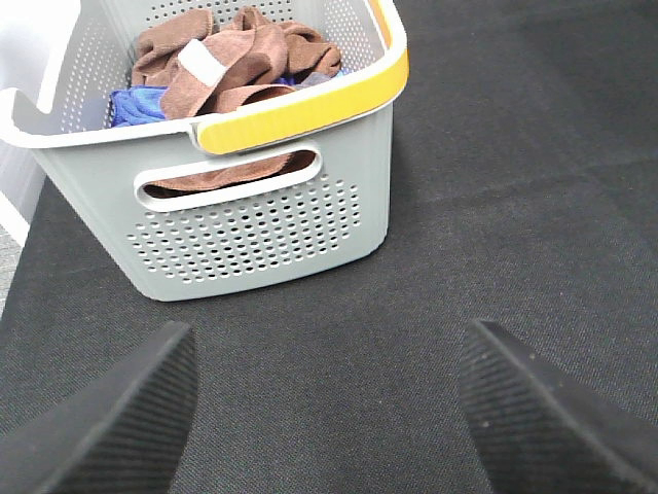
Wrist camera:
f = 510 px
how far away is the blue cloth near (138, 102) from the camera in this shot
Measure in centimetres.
49.6
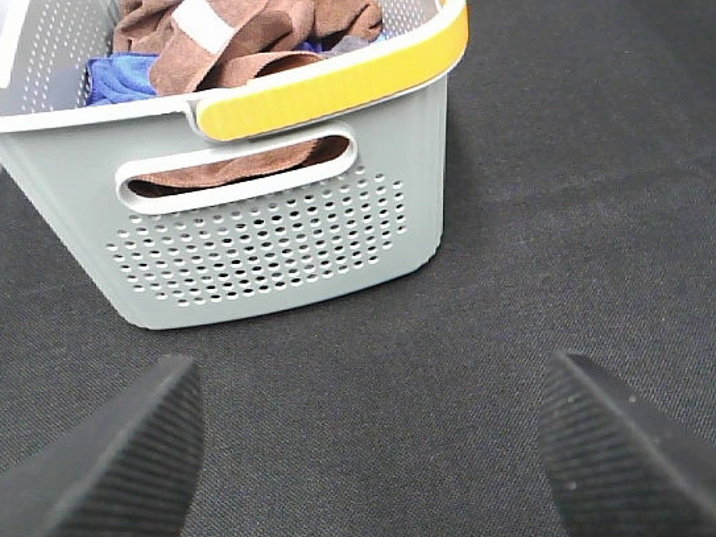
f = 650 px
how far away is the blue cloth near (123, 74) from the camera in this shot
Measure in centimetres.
49.0
